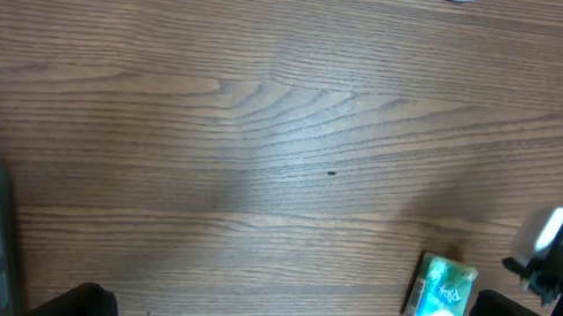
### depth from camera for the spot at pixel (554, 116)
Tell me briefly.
Seen from the camera, the spot at pixel (554, 116) lies at a depth of 40.7 cm.

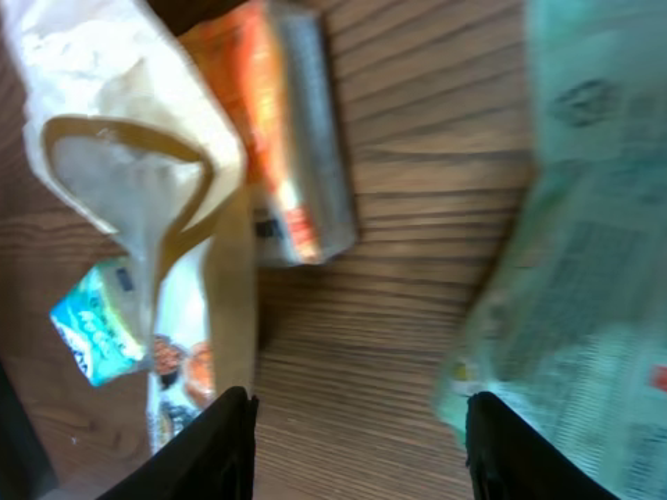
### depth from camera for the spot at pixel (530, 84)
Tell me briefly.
Seen from the camera, the spot at pixel (530, 84) lies at a depth of 11.4 cm.

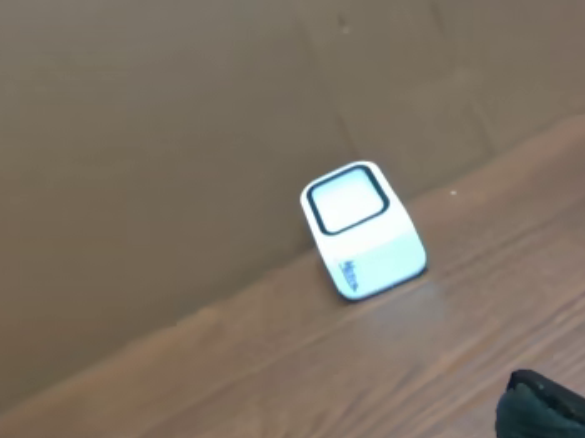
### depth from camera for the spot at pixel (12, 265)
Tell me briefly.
Seen from the camera, the spot at pixel (12, 265) lies at a depth of 63.1 cm.

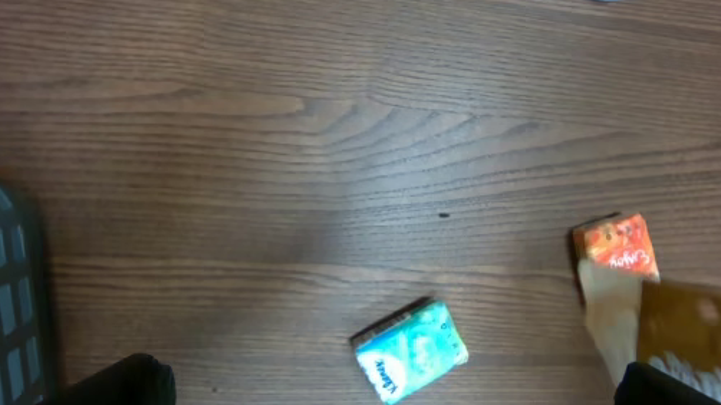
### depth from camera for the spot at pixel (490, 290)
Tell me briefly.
Seen from the camera, the spot at pixel (490, 290) lies at a depth of 37.2 cm.

